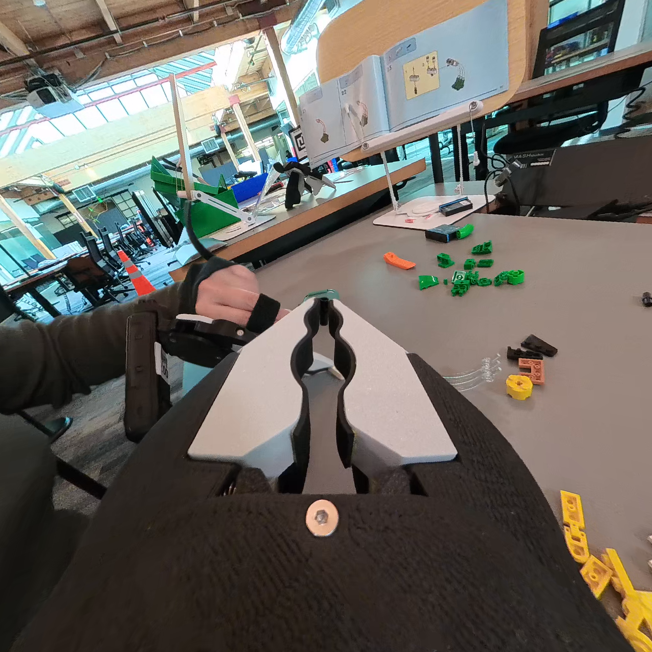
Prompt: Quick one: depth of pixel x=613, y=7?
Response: 162.0 centimetres

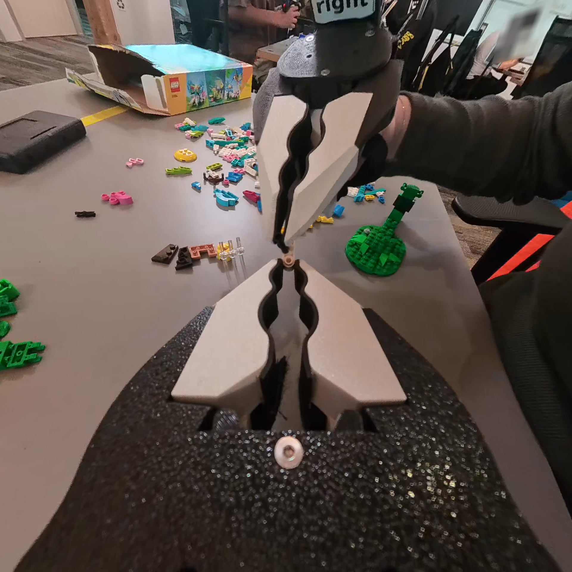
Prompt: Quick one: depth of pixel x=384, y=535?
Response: 4.0 centimetres

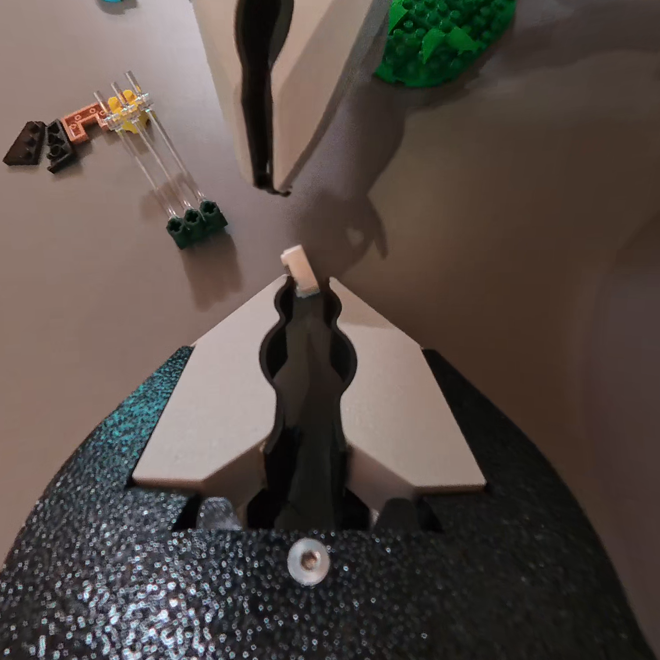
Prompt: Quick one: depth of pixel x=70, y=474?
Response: 6.2 centimetres

